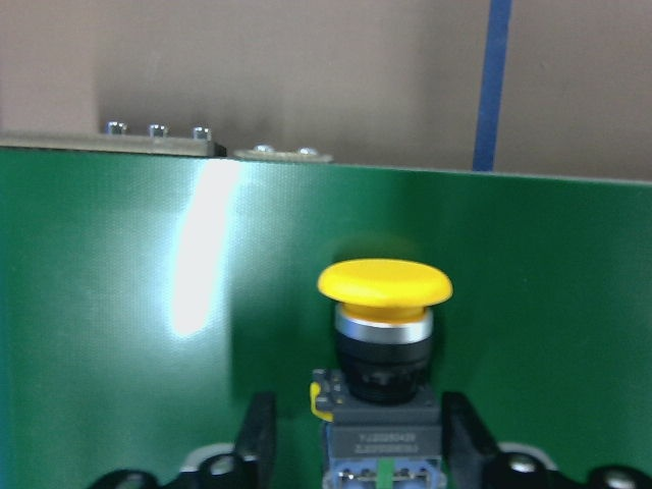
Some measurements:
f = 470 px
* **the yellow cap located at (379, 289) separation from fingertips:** 5.2 cm
